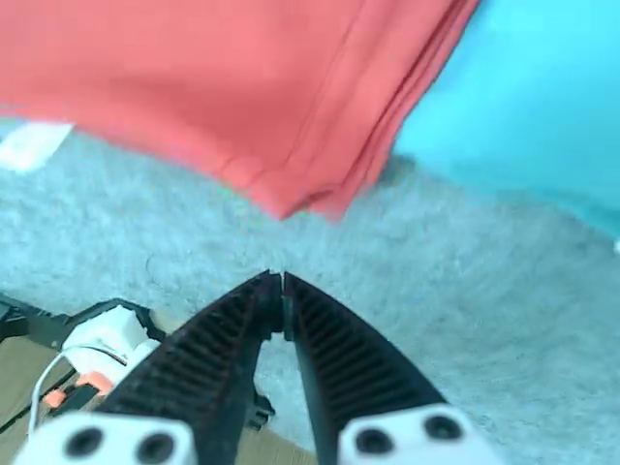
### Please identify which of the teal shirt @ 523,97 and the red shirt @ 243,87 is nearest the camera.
the teal shirt

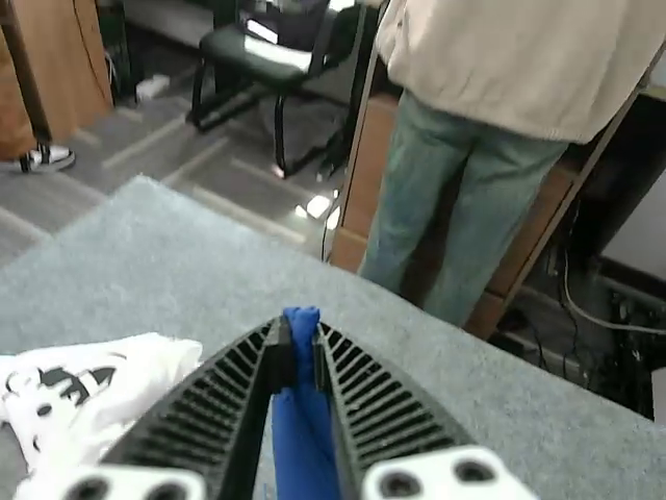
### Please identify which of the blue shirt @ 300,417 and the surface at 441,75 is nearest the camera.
the blue shirt @ 300,417

